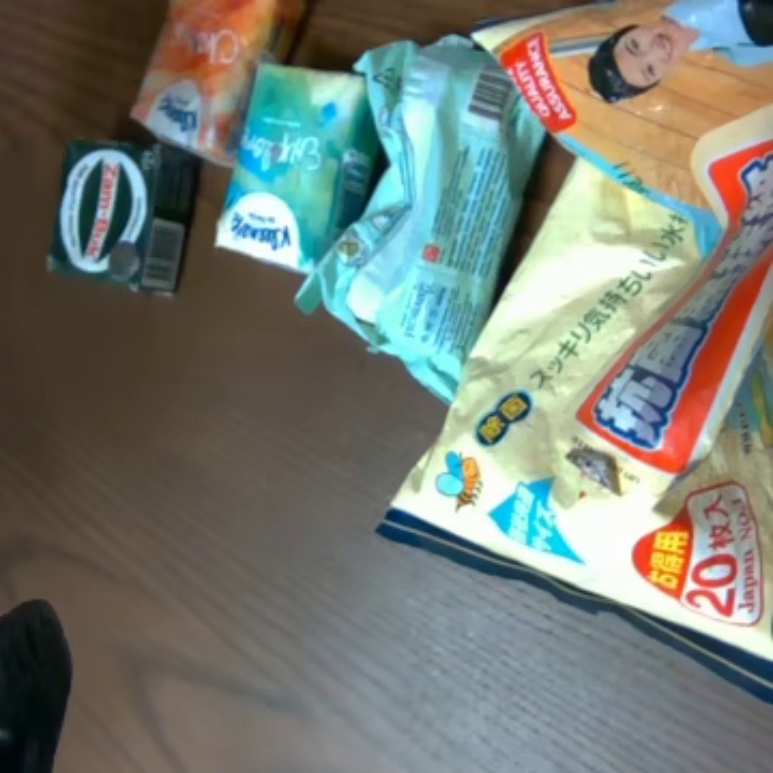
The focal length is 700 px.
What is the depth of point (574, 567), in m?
0.19
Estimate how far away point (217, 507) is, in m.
0.31
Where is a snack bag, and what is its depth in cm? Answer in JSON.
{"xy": [220, 33], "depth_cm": 27.2}
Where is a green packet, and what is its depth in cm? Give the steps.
Location: (129, 192)
Endpoints: (109, 282), (136, 145)
Size in the image = √((136 − 109)² + (282 − 145)²) = 140 px
Actual size ≈ 6.1 cm
Distance from the camera = focal length × actual size ÷ size in the image = 700 × 6.1 ÷ 140 = 30.5 cm
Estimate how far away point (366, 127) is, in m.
0.25
